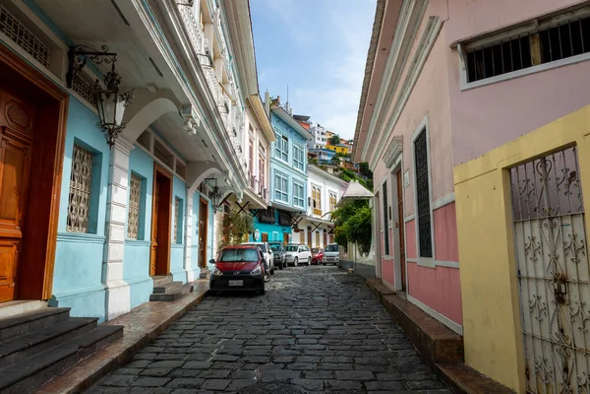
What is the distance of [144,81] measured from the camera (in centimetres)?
651

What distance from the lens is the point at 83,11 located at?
480 cm

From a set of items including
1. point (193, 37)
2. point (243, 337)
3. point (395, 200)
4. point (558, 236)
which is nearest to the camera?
point (558, 236)

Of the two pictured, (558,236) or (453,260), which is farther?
(453,260)

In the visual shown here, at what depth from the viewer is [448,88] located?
4770mm

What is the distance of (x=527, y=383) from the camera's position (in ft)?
10.2

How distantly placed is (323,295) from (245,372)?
21.5ft

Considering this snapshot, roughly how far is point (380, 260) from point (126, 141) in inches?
329

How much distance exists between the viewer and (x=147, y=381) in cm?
415

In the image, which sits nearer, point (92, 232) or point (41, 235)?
point (41, 235)

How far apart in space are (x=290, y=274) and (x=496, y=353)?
15641mm

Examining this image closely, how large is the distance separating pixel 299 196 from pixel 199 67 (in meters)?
26.8

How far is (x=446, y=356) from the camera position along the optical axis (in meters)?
4.26

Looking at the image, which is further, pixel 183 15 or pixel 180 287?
pixel 180 287

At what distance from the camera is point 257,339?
19.4ft

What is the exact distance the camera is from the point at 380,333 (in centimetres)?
627

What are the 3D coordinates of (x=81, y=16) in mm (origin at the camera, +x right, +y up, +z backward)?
(-2625, 2214, -4906)

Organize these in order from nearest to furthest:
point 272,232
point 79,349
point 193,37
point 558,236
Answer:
point 558,236
point 79,349
point 193,37
point 272,232

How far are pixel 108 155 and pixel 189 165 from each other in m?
5.73

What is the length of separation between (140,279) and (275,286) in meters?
5.84

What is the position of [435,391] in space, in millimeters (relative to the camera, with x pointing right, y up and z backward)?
(1331, -1845, -3799)

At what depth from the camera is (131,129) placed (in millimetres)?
7188

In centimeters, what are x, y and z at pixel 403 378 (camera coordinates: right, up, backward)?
(114, -191, -421)
